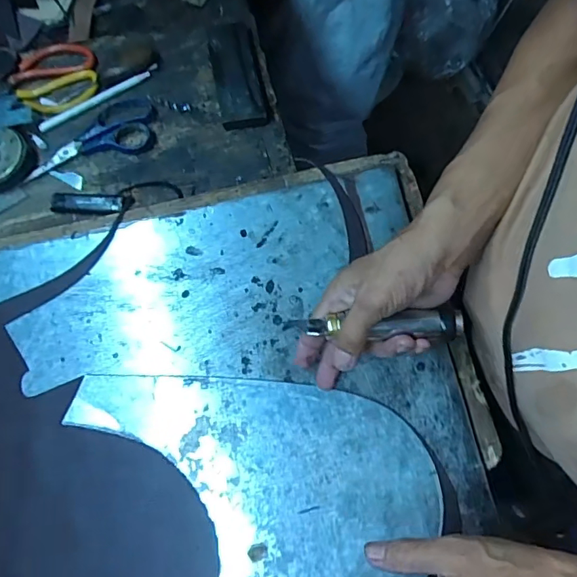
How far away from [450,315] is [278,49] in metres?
0.886

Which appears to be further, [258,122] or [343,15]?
[343,15]

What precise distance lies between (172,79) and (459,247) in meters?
0.413

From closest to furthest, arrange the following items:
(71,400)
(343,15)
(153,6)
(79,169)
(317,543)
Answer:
1. (317,543)
2. (71,400)
3. (79,169)
4. (153,6)
5. (343,15)

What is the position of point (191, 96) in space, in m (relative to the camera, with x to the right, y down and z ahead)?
(-0.115, -0.226, 0.577)

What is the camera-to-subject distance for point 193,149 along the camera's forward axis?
0.555 metres

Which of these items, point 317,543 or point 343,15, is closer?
point 317,543

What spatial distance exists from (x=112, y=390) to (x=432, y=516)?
299 millimetres

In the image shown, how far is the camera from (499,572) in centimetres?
31.2

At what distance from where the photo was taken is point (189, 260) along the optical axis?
48.6 centimetres

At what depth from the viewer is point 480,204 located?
0.356 meters

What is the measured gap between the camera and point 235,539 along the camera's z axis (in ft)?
1.329

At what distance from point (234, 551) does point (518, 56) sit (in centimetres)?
44.8

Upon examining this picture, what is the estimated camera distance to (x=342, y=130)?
1241 millimetres

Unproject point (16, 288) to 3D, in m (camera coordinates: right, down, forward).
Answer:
(-0.270, 0.000, 0.485)

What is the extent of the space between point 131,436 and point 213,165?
0.974ft

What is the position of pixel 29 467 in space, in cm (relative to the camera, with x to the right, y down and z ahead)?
(-22.6, 15.6, 42.7)

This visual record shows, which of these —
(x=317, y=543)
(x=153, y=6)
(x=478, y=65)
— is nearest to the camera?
(x=317, y=543)

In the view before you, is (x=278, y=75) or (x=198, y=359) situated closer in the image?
(x=198, y=359)

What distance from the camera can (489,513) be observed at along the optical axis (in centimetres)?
40.8

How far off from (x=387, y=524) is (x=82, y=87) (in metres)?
0.570

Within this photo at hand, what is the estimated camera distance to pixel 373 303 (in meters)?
0.353

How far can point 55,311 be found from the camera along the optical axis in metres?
0.475
